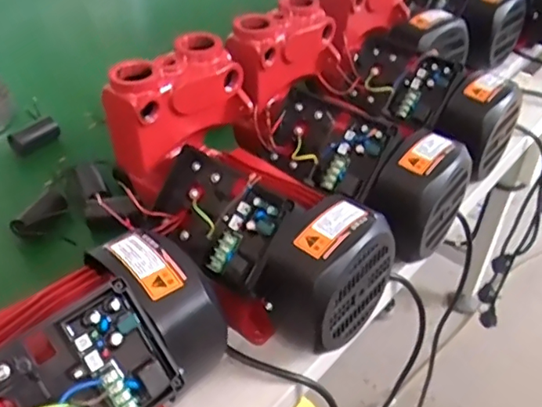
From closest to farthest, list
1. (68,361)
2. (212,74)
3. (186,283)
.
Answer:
(68,361) → (186,283) → (212,74)

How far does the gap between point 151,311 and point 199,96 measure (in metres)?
0.217

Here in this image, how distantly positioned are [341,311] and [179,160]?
19.0cm

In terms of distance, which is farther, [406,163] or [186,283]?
[406,163]

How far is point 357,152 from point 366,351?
90.7 cm

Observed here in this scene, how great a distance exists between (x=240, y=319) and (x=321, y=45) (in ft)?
0.966

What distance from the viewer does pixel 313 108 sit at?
1.841 feet

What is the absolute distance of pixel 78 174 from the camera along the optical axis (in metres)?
0.641

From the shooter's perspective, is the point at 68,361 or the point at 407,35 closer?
the point at 68,361

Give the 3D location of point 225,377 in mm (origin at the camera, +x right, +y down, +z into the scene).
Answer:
(-38, 146, 470)

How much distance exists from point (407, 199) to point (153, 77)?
24.7cm

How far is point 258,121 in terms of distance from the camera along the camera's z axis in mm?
549

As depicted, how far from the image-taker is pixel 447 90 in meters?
0.622

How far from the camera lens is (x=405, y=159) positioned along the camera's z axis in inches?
20.44

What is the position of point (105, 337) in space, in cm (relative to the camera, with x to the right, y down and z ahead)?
(-10.5, 8.5, 35.5)

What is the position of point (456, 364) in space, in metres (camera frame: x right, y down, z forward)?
(0.433, 0.377, 1.312)

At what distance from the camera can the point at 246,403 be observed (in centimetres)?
46.2

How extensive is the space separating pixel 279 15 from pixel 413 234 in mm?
252

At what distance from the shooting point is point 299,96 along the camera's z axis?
56.7 centimetres

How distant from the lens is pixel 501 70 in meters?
0.943

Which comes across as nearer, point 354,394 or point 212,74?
point 212,74

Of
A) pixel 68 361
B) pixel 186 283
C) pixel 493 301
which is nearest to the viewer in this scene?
pixel 68 361

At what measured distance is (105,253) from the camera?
412 mm
